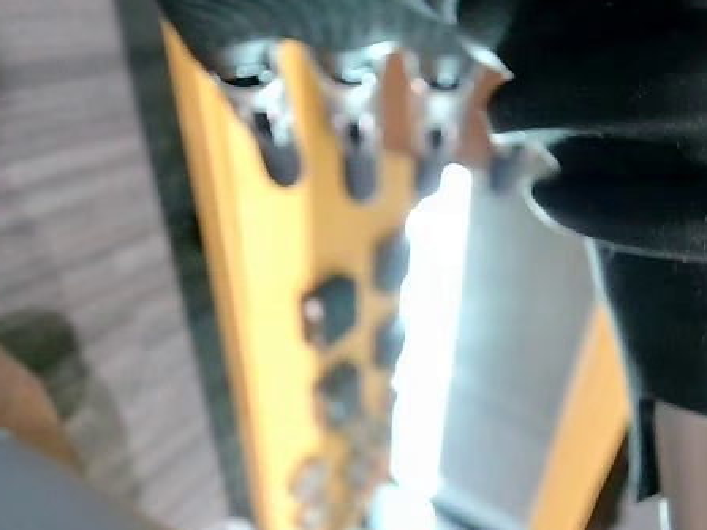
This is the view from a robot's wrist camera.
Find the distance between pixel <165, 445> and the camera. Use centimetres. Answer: 92.6 cm
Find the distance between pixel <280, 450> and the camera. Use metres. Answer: 0.869 m
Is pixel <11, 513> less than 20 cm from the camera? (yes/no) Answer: no
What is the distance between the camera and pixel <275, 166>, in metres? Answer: 0.152 m
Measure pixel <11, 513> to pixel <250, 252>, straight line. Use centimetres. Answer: 37.5 cm
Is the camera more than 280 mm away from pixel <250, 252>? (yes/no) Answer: yes
